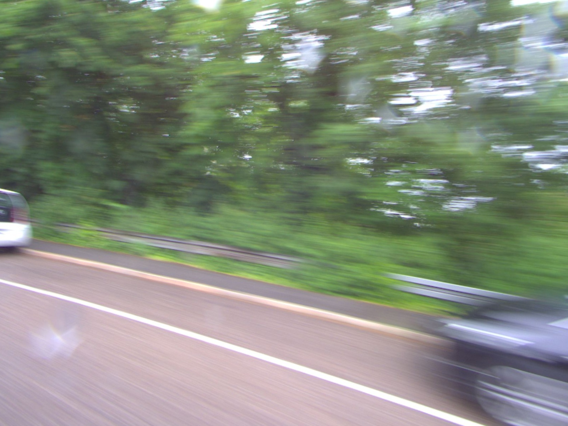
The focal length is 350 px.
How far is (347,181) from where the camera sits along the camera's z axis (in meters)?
9.16

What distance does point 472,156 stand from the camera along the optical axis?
706 cm

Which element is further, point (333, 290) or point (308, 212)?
point (308, 212)

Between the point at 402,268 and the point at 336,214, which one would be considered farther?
the point at 336,214

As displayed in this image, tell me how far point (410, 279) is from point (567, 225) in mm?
3038

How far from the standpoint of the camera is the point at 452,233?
334 inches

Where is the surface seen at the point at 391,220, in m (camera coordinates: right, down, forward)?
(2.28, 0.16, 7.57)

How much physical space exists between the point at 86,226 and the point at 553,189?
37.8ft

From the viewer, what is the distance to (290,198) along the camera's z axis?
11.1 metres

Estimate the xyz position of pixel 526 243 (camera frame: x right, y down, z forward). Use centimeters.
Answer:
(489, 60, 732)

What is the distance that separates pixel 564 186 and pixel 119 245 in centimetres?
1054

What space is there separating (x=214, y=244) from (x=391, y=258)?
4.14 m

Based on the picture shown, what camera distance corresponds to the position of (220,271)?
316 inches

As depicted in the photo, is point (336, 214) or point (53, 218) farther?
point (53, 218)

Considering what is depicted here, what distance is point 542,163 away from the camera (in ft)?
25.7

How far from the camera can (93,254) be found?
330 inches

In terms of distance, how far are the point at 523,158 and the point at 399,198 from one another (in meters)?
2.85

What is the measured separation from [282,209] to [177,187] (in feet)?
15.4

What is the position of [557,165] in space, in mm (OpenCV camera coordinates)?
(5668, -953, 7598)

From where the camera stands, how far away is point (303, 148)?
448 inches

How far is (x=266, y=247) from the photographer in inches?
319

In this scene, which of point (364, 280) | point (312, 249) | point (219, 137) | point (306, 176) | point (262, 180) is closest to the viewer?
point (364, 280)

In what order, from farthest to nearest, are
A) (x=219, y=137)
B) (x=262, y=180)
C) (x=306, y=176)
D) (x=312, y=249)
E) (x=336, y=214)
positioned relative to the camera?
(x=262, y=180) > (x=306, y=176) > (x=219, y=137) > (x=336, y=214) > (x=312, y=249)
